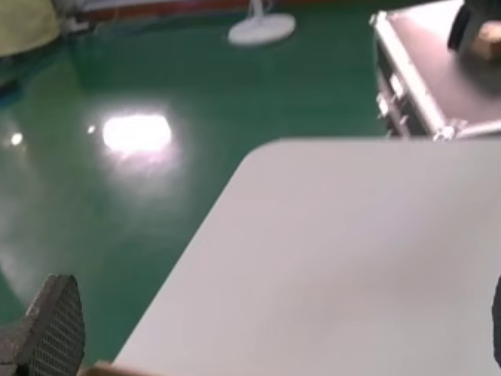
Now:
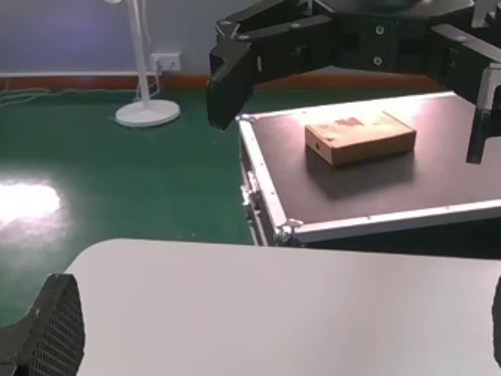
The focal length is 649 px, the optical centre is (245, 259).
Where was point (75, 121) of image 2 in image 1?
[187, 45]
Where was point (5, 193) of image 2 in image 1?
[124, 123]
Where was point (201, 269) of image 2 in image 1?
[388, 167]
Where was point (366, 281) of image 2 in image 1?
out of view
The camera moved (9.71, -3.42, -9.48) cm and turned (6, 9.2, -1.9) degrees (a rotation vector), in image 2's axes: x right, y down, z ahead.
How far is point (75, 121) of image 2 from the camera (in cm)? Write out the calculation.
Same point in image 1: (187, 45)
Lens distortion: small
Without the rotation = (187, 45) rotated by (-6, -9.2, 1.9) degrees = (89, 110)
Shift in x = 89 - 75 = 14 px
Pixels from centre = 89 - 245 = -156 px
Depth = (focal length * move right - pixels from centre * move ahead) / shift = (649 * 9.71 - (-156) * (-9.48)) / 14 = (6301.79 - 1478.88) / 14 = 4822.91 / 14 = 344.5 cm
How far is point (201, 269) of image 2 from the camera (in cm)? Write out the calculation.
Same point in image 1: (388, 167)
Lens distortion: small
Without the rotation = (388, 167) rotated by (-6, -9.2, 1.9) degrees = (282, 240)
Shift in x = 282 - 201 = 81 px
Pixels from centre = 282 - 245 = 37 px
Depth = (focal length * move right - pixels from centre * move ahead) / shift = (649 * 9.71 - 37 * (-9.48)) / 81 = (6301.79 - (-350.76)) / 81 = 6652.55 / 81 = 82.1 cm
